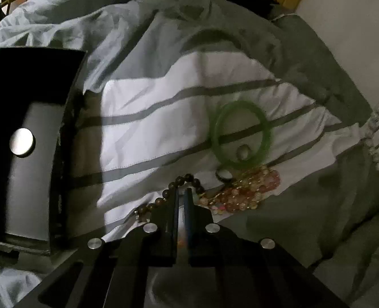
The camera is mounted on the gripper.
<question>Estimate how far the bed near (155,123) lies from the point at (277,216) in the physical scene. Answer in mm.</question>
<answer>The distance is about 136 mm.</answer>
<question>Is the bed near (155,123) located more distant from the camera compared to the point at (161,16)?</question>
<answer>No</answer>
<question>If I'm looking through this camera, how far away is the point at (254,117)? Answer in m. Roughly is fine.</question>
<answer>It's roughly 0.19 m from the lens.</answer>
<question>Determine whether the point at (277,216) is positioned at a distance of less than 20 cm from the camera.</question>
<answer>Yes</answer>
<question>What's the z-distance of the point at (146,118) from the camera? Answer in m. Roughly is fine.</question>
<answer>Roughly 0.15 m from the viewpoint.</answer>
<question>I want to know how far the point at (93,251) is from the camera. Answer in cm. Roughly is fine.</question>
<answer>Its depth is about 6 cm.</answer>
